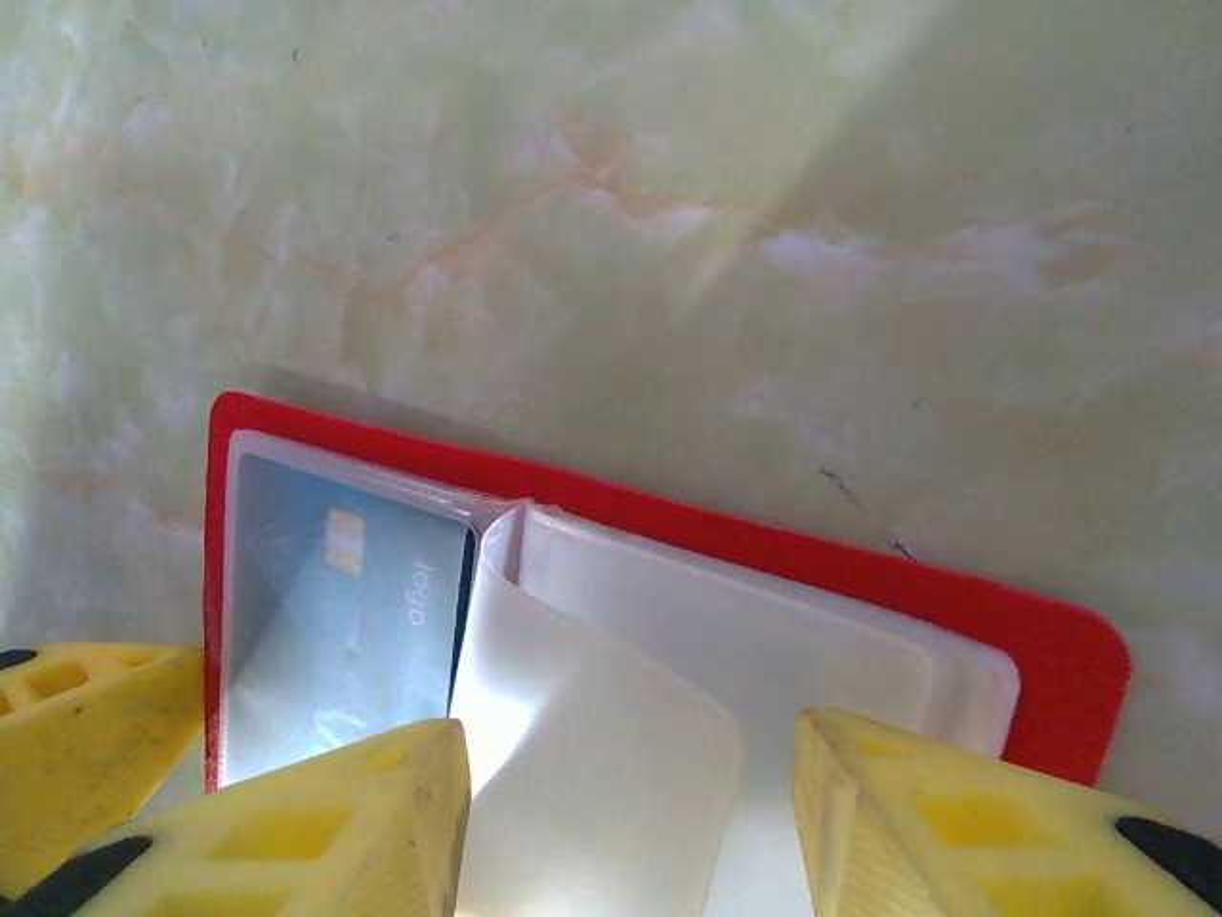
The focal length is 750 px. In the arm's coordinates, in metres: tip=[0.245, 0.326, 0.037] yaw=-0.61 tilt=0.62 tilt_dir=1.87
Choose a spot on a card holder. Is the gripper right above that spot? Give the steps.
Card holder: at (604, 763)
Going straight down, the gripper lands at: (688, 701)
Gap right in the picture: about -0.014 m
Gap up in the picture: about -0.012 m
Picture right, in the arm's axes = (cos(yaw), sin(yaw)) = (cos(-0.61), sin(-0.61)) = (0.820, -0.573)
Picture up, in the arm's axes = (-sin(yaw), cos(yaw)) = (0.573, 0.820)
Move = gap right * picture right + gap up * picture up = -0.014 * (0.820, -0.573) + (-0.012) * (0.573, 0.820) = (-0.018, -0.002) m
Target = tip + move = (0.245, 0.326) + (-0.018, -0.002) = (0.227, 0.324) m
Distance to move = sqrt((-0.018)^2 + (-0.002)^2) = 0.018 m
Lined up (within 0.02 m)? 0.018 < 0.02, so yes
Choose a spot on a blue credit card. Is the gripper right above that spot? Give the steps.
Blue credit card: at (350, 577)
Going straight down, the gripper lands at: (688, 701)
Gap right in the picture: about -0.063 m
Gap up in the picture: about 0.013 m
Picture right, in the arm's axes = (cos(yaw), sin(yaw)) = (cos(-0.61), sin(-0.61)) = (0.820, -0.573)
Picture up, in the arm's axes = (-sin(yaw), cos(yaw)) = (0.573, 0.820)
Move = gap right * picture right + gap up * picture up = -0.063 * (0.820, -0.573) + 0.013 * (0.573, 0.820) = (-0.044, 0.047) m
Target = tip + move = (0.245, 0.326) + (-0.044, 0.047) = (0.201, 0.373) m
Distance to move = sqrt((-0.044)^2 + 0.047^2) = 0.064 m
Lined up (within 0.02 m)? 0.064 >= 0.02, so no
